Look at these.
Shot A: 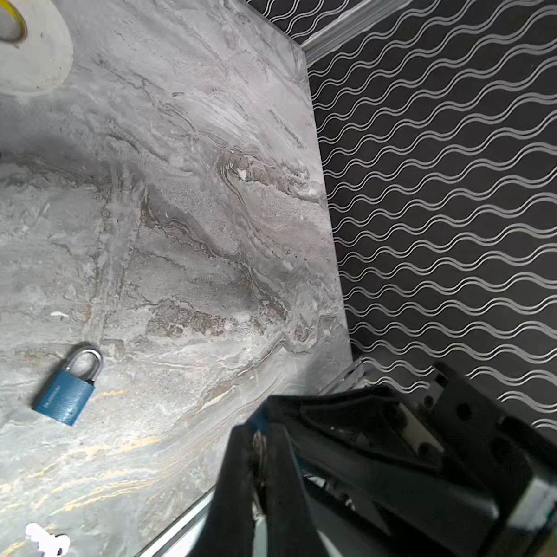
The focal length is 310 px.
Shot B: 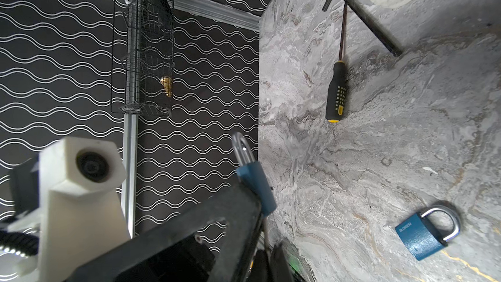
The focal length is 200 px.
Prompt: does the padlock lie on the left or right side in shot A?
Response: Left.

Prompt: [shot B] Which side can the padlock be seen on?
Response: Right.

